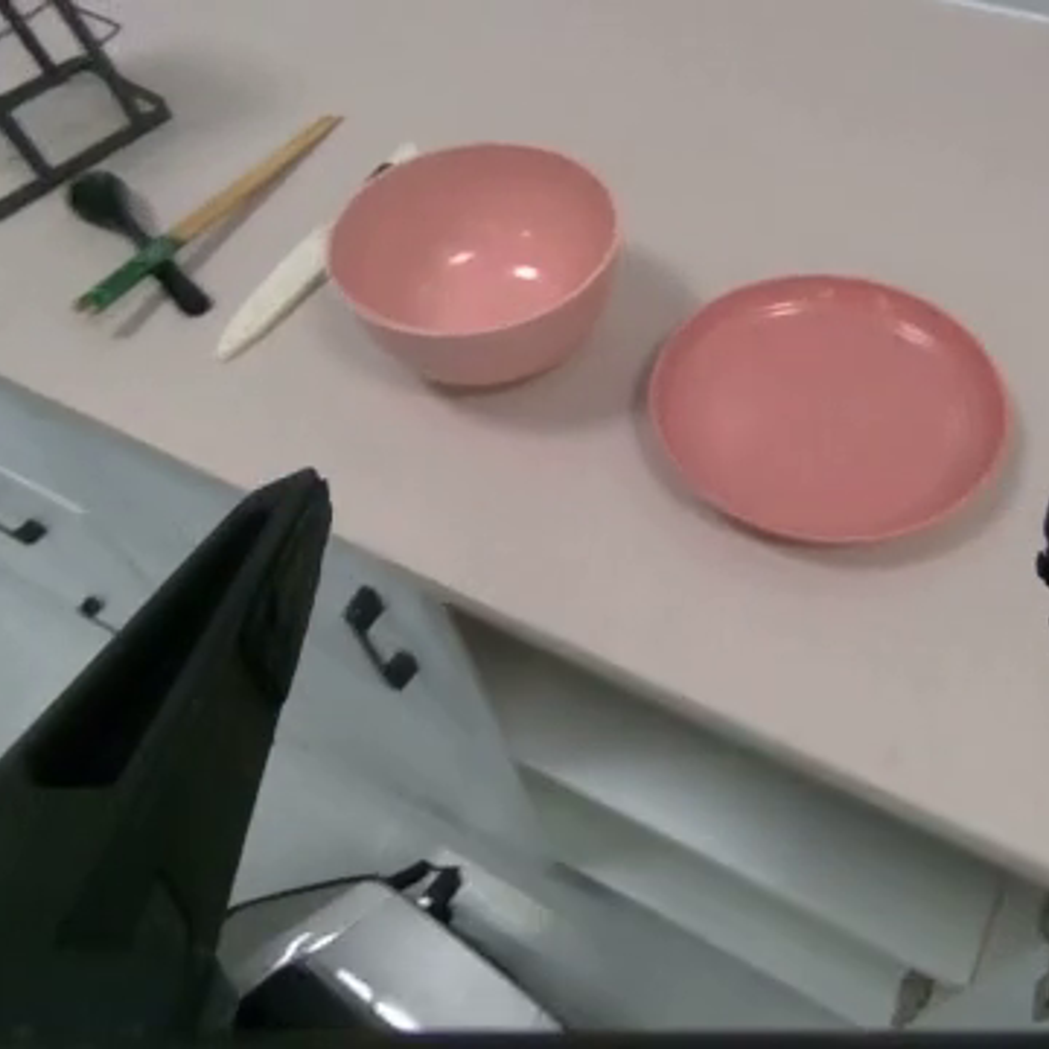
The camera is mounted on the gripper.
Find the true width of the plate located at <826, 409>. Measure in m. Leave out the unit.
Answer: 0.171
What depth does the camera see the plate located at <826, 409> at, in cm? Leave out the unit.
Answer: 48.2
